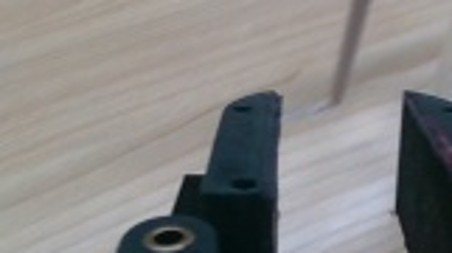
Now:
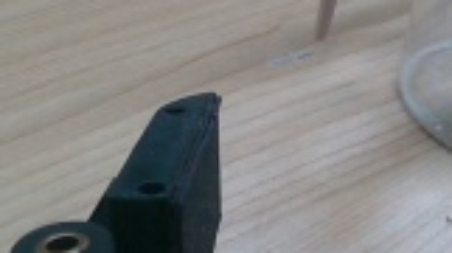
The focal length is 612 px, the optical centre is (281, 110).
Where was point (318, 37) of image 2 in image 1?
[336, 89]
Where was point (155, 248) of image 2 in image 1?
on the gripper
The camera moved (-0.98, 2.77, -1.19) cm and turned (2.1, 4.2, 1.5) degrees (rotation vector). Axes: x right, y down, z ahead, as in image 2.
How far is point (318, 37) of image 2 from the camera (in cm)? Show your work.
Same point in image 1: (336, 89)
Lens distortion: small
With the camera's turn undone = (336, 89) rotated by (-2.1, -4.2, -1.5) degrees = (291, 111)
Disparity in y = 111 - 37 = 74 px
Pixels from centre = 111 - 110 = 1 px
Depth = (focal length × move down - pixels from centre × move ahead) / disparity = (612 × 2.77 - 1 × (-1.19)) / 74 = (1695.24 - (-1.19)) / 74 = 1696.43 / 74 = 22.9 cm
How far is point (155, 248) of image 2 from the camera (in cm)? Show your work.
Same point in image 1: it moves with the camera, so can't triangulate
Depth by eye ≈ 7.2 cm
